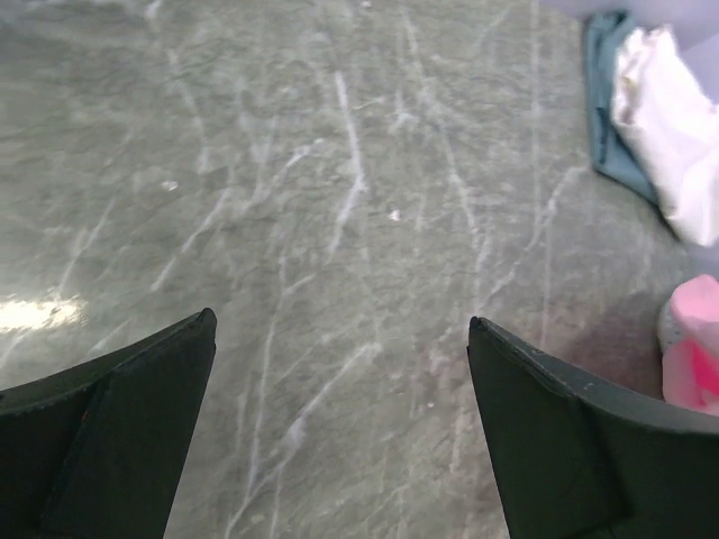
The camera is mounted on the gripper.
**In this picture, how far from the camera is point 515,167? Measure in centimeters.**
47 cm

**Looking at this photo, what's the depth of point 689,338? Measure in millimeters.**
550 mm

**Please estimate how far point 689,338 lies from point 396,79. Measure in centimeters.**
49 cm

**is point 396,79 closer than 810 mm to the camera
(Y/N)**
Y

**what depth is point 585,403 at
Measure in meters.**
0.08 m

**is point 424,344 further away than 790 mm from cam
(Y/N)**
N

